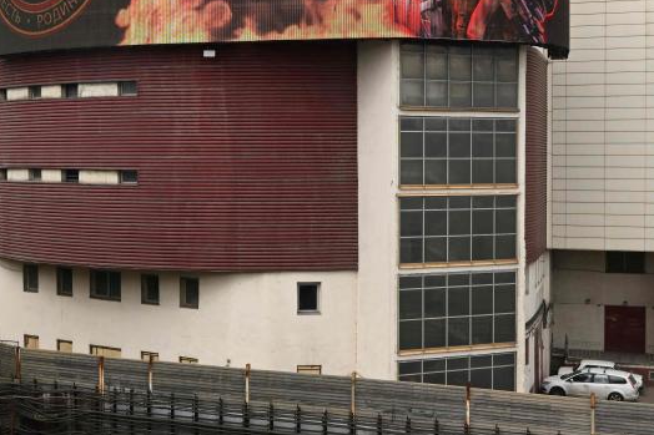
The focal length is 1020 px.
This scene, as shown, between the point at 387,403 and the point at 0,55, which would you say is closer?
the point at 387,403

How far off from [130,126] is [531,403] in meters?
15.4

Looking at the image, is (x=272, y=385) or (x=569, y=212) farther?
(x=569, y=212)

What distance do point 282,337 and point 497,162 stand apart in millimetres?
9280

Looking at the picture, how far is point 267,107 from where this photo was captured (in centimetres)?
3393

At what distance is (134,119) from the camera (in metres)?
34.3

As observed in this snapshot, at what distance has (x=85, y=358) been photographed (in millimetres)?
32706

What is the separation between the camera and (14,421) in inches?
1265

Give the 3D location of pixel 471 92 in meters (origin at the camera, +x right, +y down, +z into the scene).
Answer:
(4.67, -4.15, 34.82)

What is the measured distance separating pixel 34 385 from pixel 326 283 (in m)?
10.2

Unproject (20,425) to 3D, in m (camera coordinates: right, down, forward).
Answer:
(-9.90, 6.79, 32.53)

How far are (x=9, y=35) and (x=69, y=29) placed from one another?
11.3 ft

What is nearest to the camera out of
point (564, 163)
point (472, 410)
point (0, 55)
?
point (472, 410)

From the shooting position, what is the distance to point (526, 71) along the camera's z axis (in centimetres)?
3694

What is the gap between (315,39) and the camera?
32.7 meters

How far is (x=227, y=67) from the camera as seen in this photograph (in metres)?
33.8

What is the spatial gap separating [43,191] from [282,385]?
11.9m

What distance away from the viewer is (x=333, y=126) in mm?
34331

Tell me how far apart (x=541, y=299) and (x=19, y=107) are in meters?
22.9

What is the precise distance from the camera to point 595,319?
5101 centimetres

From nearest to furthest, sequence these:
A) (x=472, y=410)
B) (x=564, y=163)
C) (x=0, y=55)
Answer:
1. (x=472, y=410)
2. (x=0, y=55)
3. (x=564, y=163)

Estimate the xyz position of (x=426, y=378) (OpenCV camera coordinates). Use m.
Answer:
(3.09, 5.15, 34.23)
